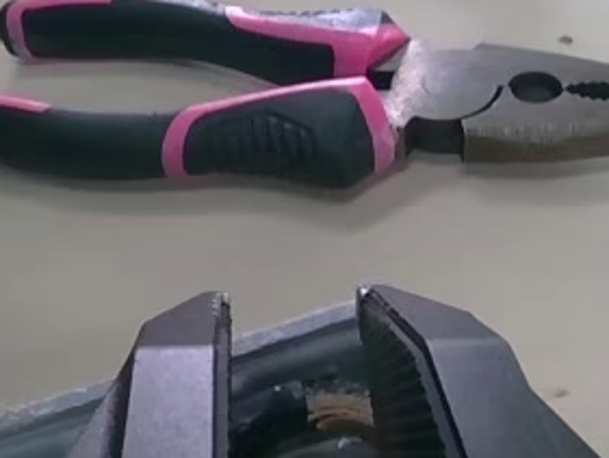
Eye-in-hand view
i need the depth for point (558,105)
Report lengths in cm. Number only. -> 17.0
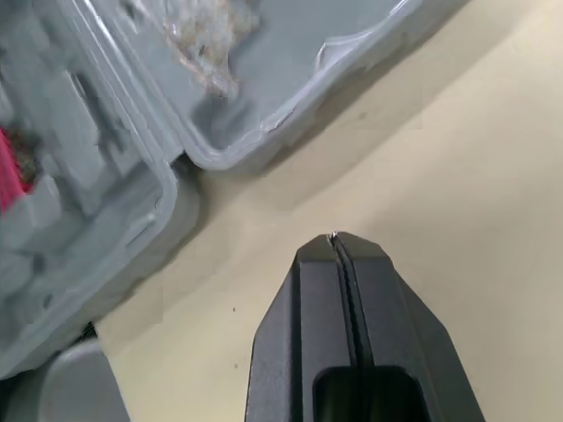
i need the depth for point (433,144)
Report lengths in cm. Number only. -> 13.1
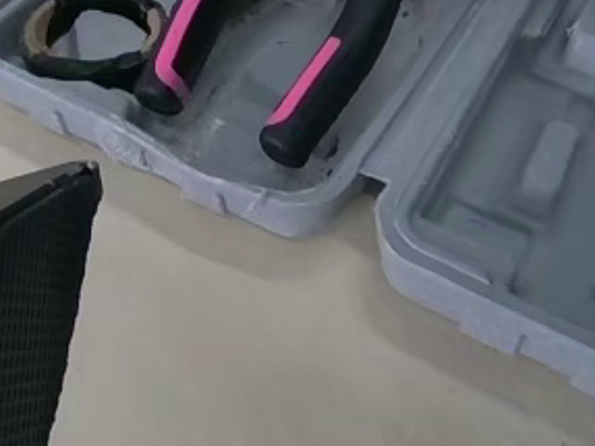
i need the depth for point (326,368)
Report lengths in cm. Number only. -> 20.3
